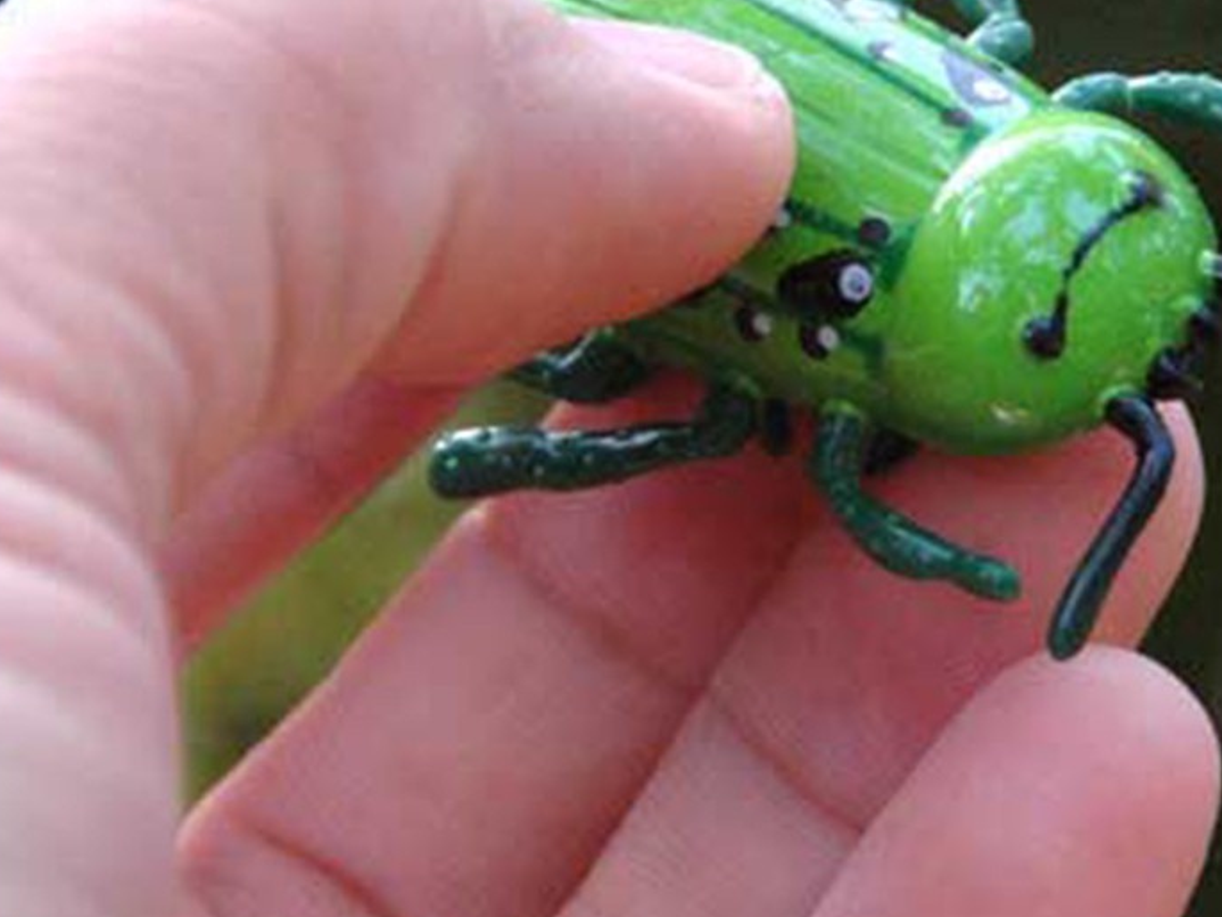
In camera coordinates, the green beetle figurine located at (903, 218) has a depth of 224mm.
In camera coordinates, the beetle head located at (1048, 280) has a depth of 221mm.
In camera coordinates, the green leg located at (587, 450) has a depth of 227mm.
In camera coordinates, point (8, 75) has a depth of 190mm.
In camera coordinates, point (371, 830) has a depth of 235mm.
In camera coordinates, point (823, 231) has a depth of 224mm.
